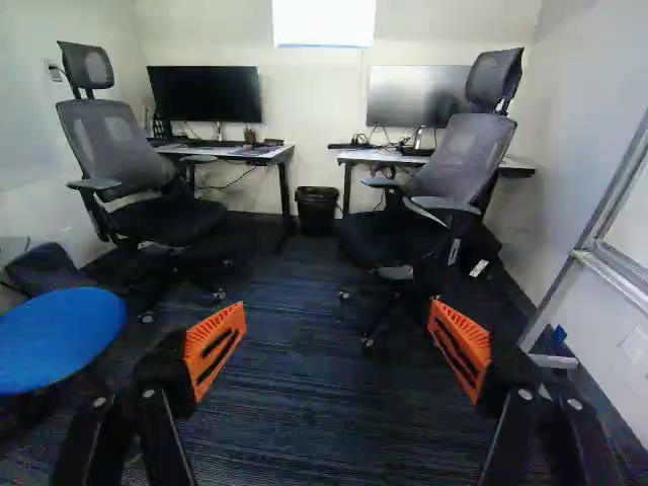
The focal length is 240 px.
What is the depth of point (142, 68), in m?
1.85
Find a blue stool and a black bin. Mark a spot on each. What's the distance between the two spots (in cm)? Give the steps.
Blue stool: at (61, 339), depth: about 55.6 cm
Black bin: at (316, 211), depth: about 208.1 cm
Gap in the image plane: about 76.5 cm
Depth gap = 208.1 - 55.6 = 152.5 cm
Total distance = sqrt(gap in the image plane^2 + depth gap^2) = sqrt(76.5^2 + 152.5^2) = 170.6 cm
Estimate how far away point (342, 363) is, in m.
1.13
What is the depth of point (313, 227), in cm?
216.4
